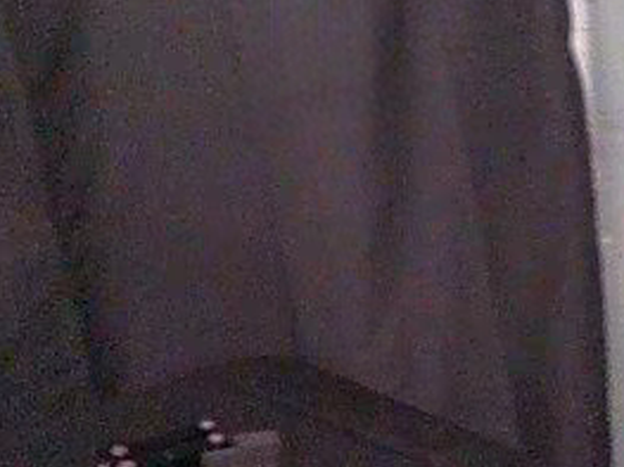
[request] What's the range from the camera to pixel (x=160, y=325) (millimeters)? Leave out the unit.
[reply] 881
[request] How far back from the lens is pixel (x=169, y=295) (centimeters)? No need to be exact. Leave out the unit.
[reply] 88
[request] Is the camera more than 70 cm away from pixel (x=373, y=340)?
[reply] yes
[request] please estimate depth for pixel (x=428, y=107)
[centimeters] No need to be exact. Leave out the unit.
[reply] 89
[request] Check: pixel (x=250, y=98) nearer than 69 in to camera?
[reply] yes
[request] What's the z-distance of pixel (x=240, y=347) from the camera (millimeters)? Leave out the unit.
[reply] 920
